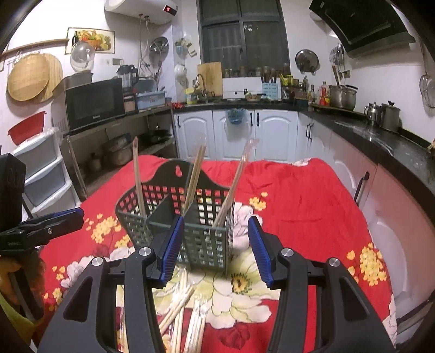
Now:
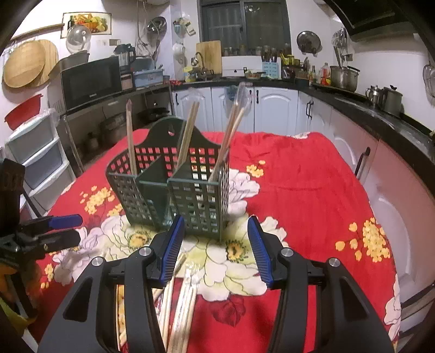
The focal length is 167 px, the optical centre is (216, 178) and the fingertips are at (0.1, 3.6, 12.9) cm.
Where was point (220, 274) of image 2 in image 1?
[226, 305]
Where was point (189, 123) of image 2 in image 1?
[197, 166]
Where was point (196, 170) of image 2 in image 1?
[203, 209]
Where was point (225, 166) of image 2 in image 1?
[231, 210]
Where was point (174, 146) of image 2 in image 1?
[181, 186]
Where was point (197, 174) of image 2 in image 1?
[203, 212]
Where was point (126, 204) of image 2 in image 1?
[134, 238]
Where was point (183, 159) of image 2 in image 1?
[191, 200]
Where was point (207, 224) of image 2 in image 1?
[214, 260]
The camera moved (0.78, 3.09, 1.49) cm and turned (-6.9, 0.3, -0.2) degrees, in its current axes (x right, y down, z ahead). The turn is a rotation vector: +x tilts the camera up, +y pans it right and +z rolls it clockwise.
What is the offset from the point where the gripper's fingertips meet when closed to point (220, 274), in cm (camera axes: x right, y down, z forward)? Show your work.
In image 1: (226, 305)
Lens distortion: too large to triangulate
Depth by eye ≈ 19.0 cm
Right of the camera ≈ 0.5 cm
Down from the camera ≈ 12.4 cm
Offset = (right, down, depth) − fingertips = (0.5, 12.4, 19.0) − (0.1, 3.6, 12.9) = (0.4, 8.8, 6.1) cm
Between the fingers? no
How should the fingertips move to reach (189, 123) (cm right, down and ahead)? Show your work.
In image 1: (197, 166)
Lens distortion: too large to triangulate
Depth by eye ≈ 22.0 cm
Right of the camera ≈ -3.6 cm
Down from the camera ≈ -7.6 cm
Offset = (right, down, depth) − fingertips = (-3.6, -7.6, 22.0) − (0.1, 3.6, 12.9) = (-3.7, -11.2, 9.1) cm
Between the fingers? no
